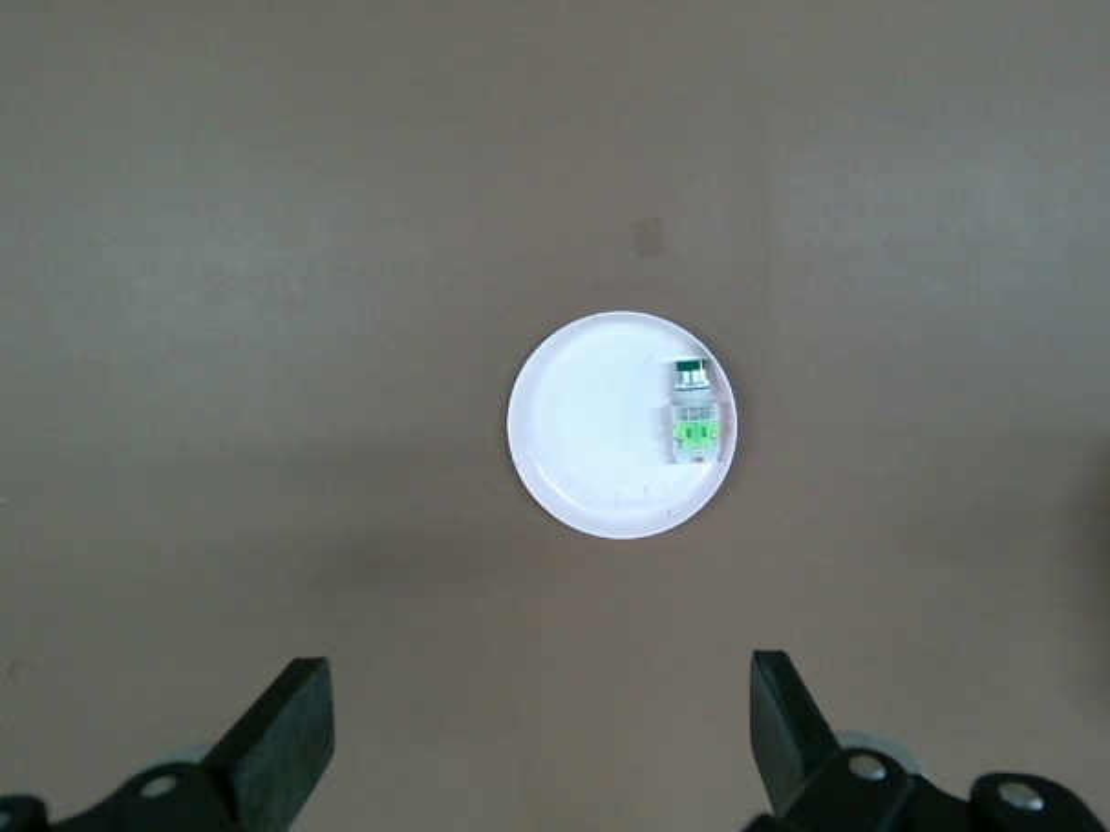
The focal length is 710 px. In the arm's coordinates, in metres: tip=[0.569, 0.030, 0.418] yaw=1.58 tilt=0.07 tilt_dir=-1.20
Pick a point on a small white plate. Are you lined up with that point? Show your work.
Small white plate: pixel (595, 388)
Going straight down, the gripper lands at: (614, 417)
Gap right in the image ≈ -0.016 m
Gap up in the image ≈ 0.024 m
Image right, in the arm's axes = (cos(yaw), sin(yaw)) = (cos(1.58), sin(1.58)) = (-0.009, 1.000)
Image up, in the arm's axes = (-sin(yaw), cos(yaw)) = (-1.000, -0.009)
Move = gap right × image right + gap up × image up = -0.016 × (-0.009, 1.000) + 0.024 × (-1.000, -0.009) = (-0.024, -0.016) m
New position = tip + move = (0.569, 0.030) + (-0.024, -0.016) = (0.545, 0.014) m
Length of the move = √((-0.024)² + (-0.016)²) = 0.029 m
Lined up (within 0.02 m)? 0.029 ≥ 0.02, so no
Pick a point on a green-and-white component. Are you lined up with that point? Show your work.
Green-and-white component: pixel (692, 412)
Going straight down, the gripper lands at: (614, 417)
Gap right in the image ≈ 0.061 m
Gap up in the image ≈ 0.006 m
Image right, in the arm's axes = (cos(yaw), sin(yaw)) = (cos(1.58), sin(1.58)) = (-0.009, 1.000)
Image up, in the arm's axes = (-sin(yaw), cos(yaw)) = (-1.000, -0.009)
Move = gap right × image right + gap up × image up = 0.061 × (-0.009, 1.000) + 0.006 × (-1.000, -0.009) = (-0.007, 0.061) m
New position = tip + move = (0.569, 0.030) + (-0.007, 0.061) = (0.562, 0.091) m
Length of the move = √((-0.007)² + 0.061²) = 0.061 m
Lined up (within 0.02 m)? 0.061 ≥ 0.02, so no
